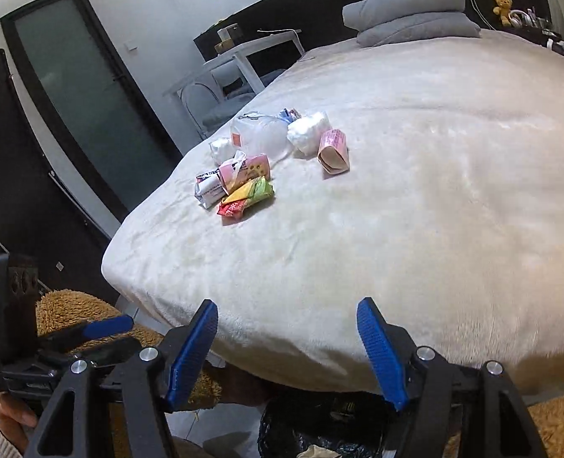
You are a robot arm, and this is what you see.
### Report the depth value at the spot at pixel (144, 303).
0.301m

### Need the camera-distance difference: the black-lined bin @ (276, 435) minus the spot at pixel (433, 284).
0.249m

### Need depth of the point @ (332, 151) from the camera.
0.265m

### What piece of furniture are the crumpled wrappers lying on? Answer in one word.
Bed

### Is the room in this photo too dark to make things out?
No, the room is lit well enough to see most things clearly.

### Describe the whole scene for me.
A robot or hand-held gripper with black and blue fingers is in front of a bed with a cream cover. A small group of crumpled wrappers, plastic and other litter lies on the bed. Behind it are grey pillows, a white chair or table by the wall, and a dark-framed door on the left.

